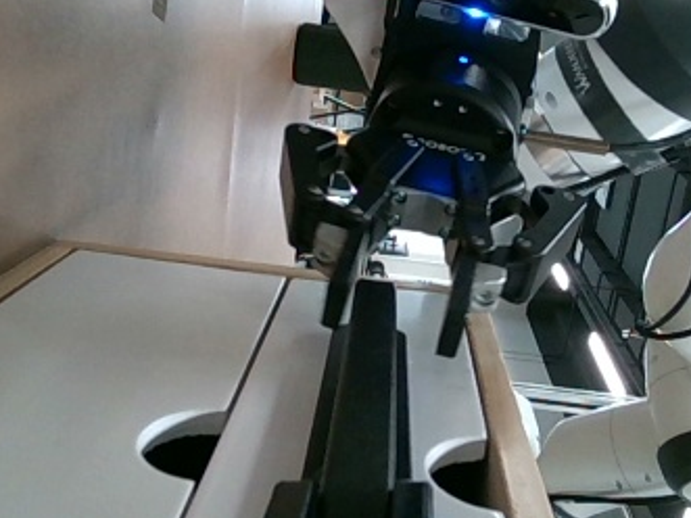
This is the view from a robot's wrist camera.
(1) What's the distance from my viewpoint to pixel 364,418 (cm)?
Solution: 19.1 cm
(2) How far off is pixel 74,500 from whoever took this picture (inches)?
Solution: 8.1 in
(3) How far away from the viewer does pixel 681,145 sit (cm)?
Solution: 49.9 cm
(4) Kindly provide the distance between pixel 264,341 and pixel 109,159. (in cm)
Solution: 20.2 cm
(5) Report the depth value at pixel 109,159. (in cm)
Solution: 46.1 cm
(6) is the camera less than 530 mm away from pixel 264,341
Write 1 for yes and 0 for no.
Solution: 1
